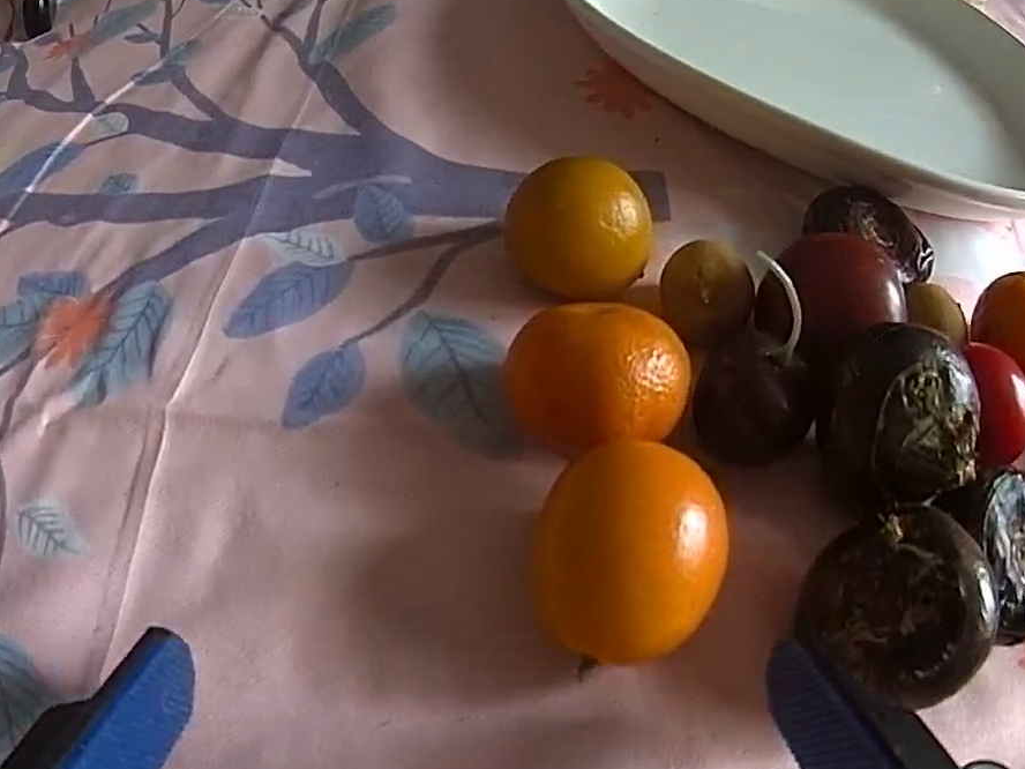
Suppose a gust pushed the orange-yellow fruit at pixel (635,522) leftward in the camera's view. Would that bring it nearer to the red tomato-like fruit at pixel (1007,408) side to side? Answer: No
Horizontally speaking, is the red tomato-like fruit at pixel (1007,408) between the orange-yellow fruit at pixel (635,522) and the left edge of the image? Answer: No
If the white oval plate at pixel (821,53) swapped spots with whatever lies at the centre of the frame, would the white oval plate at pixel (821,53) head left or right? Answer: Left
